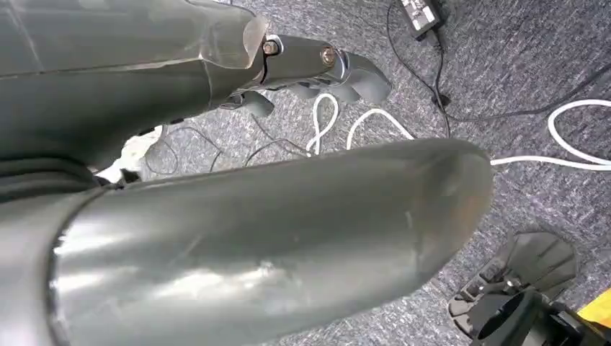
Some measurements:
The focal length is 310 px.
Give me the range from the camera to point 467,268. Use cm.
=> 56.1 cm.
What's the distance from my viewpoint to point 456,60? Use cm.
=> 56.1 cm.
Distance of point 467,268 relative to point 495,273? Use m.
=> 0.050 m.
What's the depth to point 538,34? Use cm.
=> 48.7 cm.
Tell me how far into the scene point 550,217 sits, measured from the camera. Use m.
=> 0.484 m.
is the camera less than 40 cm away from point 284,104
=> No.
